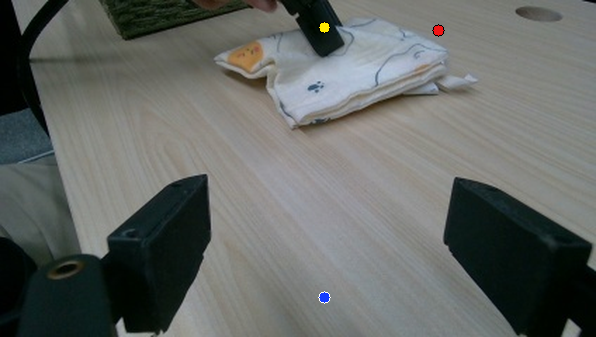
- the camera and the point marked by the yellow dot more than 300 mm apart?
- no
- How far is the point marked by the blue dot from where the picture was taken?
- I'd estimate 150 mm.
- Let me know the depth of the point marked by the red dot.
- That's 343 mm.
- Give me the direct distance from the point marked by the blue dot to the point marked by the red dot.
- I get 326 mm.
